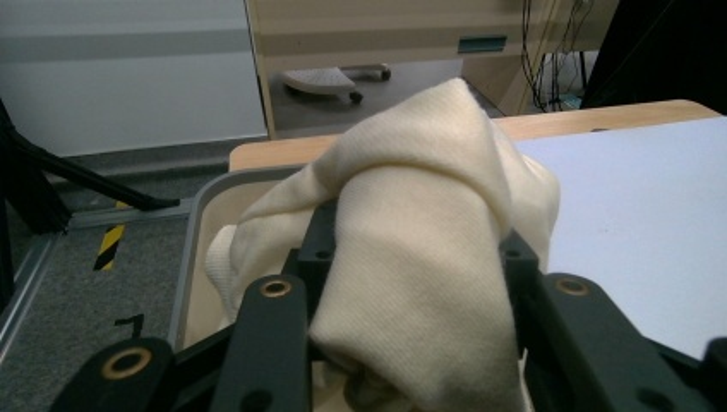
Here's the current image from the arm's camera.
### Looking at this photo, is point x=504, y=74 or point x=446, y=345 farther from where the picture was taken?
Point x=504, y=74 is farther.

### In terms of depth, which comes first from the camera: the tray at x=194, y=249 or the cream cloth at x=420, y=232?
It's the cream cloth.

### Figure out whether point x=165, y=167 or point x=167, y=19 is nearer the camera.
Point x=167, y=19, by the look of it.

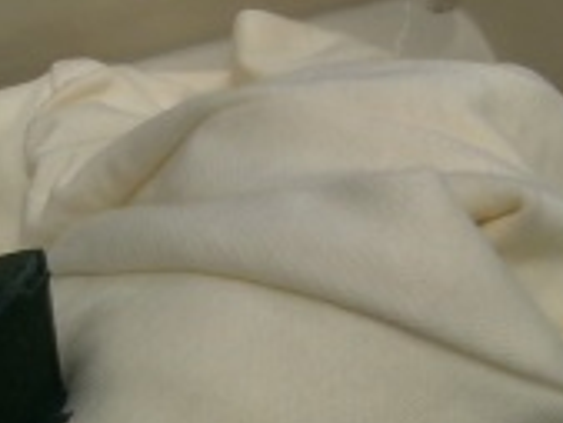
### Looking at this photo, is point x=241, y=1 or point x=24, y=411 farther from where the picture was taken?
Point x=241, y=1 is farther.

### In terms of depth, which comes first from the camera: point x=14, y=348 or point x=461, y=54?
It's point x=14, y=348.

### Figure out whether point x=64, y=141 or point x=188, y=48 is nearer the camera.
Point x=64, y=141, by the look of it.

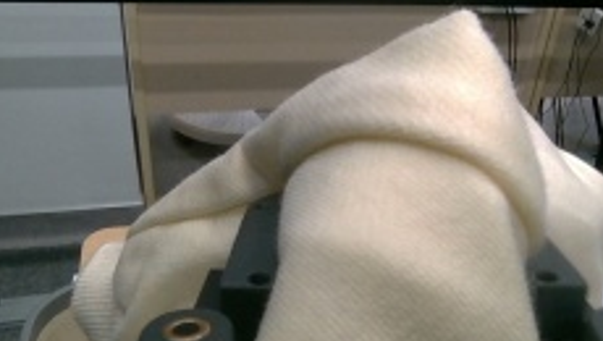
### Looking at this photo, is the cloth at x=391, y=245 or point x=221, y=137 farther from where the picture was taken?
Point x=221, y=137 is farther.

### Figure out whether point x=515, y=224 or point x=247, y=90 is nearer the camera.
Point x=515, y=224, by the look of it.

